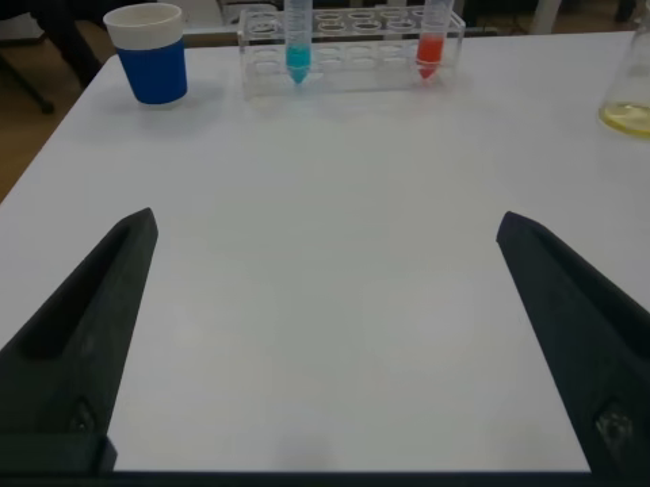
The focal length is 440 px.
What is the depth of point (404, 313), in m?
0.28
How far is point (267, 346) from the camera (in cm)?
26.6
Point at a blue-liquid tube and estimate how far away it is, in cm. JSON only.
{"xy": [293, 19], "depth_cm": 45.2}
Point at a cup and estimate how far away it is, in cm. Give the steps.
Pixel: (145, 25)
Opposite edges: (121, 59), (184, 49)
Apparent size = √((184 - 121)² + (59 - 49)²) = 64 px
Physical size ≈ 6.5 cm
Distance = focal length · physical size / apparent size = 440 · 6.5 / 64 = 44.7 cm
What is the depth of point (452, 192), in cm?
37.1
